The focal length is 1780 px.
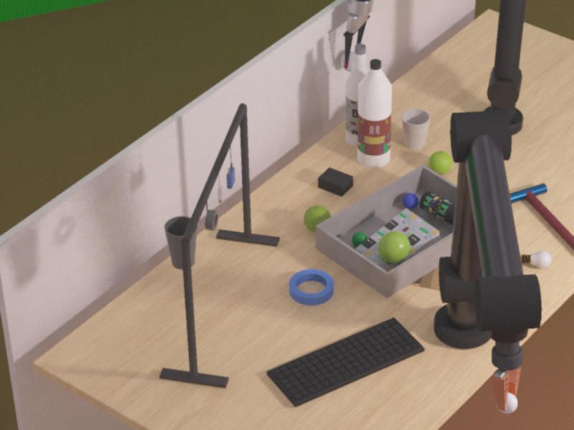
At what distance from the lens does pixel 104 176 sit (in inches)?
167.41

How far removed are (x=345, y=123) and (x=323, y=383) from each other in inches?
38.76

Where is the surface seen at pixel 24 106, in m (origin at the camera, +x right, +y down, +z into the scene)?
(-0.899, -0.372, 6.092)

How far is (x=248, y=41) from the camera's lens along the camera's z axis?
6393 mm

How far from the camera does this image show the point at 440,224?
458.7 centimetres

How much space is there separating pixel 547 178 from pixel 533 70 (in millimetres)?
514

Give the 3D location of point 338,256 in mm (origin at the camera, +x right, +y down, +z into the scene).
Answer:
(128, 105, 4457)

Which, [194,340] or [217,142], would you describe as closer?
[194,340]

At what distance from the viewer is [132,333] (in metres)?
4.283

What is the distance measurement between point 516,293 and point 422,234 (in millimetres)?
978

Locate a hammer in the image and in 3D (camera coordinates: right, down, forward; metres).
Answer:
(543, 210), at (0.661, -0.012, 4.595)

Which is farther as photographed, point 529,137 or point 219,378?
point 529,137

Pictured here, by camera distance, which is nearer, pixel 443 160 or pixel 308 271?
pixel 308 271

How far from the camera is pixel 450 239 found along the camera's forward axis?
444.0 cm

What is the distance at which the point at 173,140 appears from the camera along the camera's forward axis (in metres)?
4.426

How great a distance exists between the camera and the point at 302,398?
160.61 inches

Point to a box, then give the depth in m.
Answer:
(335,181), 4.687 m

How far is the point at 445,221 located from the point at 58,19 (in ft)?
7.908

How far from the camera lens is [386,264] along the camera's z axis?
4420 millimetres
